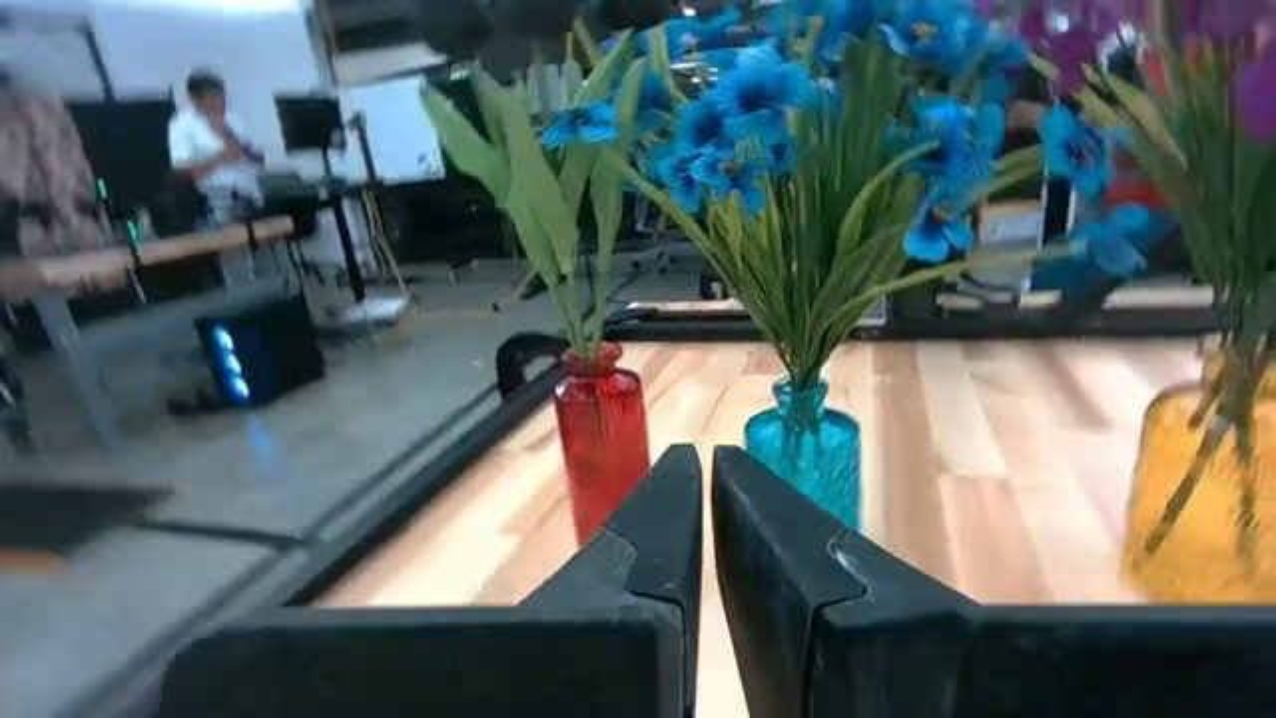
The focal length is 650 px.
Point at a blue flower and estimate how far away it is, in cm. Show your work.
Pixel: (583, 122)
Endpoints: (545, 129), (615, 120)
Size in pixels = √((615 - 545)² + (129 - 120)²) = 71 px
Actual size ≈ 3.2 cm
Distance from the camera = focal length · actual size / size in pixels = 650 · 3.2 / 71 = 29.3 cm
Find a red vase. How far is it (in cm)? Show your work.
Pixel: (601, 409)
Endpoints: (563, 448), (646, 435)
Size in pixels = √((646 - 563)² + (448 - 435)²) = 84 px
Actual size ≈ 4.8 cm
Distance from the camera = focal length · actual size / size in pixels = 650 · 4.8 / 84 = 37.1 cm
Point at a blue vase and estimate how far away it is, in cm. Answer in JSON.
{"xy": [800, 437], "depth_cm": 34.7}
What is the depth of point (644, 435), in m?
0.387
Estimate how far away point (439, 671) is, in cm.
3.6
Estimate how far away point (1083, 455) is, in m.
0.455
